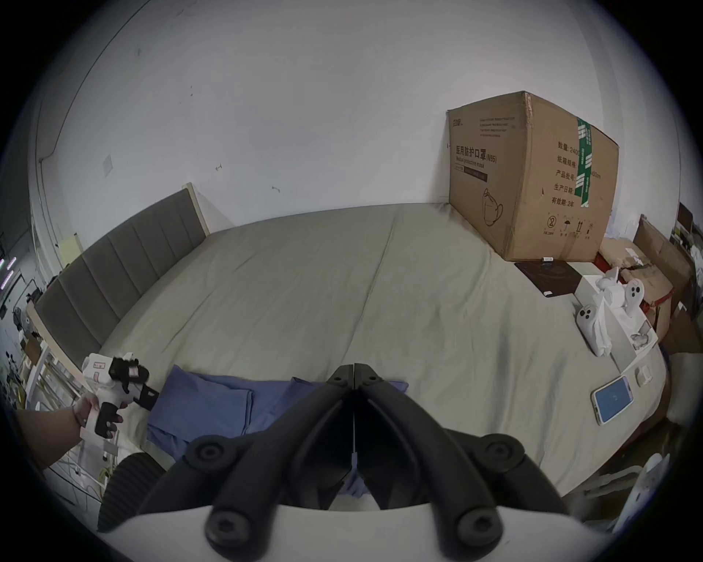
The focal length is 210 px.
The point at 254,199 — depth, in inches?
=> 41.6 in from the camera.
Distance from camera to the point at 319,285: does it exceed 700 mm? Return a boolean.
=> false
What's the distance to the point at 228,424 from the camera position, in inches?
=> Close to 9.7 in.
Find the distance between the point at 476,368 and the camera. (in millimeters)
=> Maybe 287 mm.
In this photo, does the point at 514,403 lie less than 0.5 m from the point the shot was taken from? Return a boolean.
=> true
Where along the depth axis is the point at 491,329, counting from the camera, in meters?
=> Looks like 0.340 m.
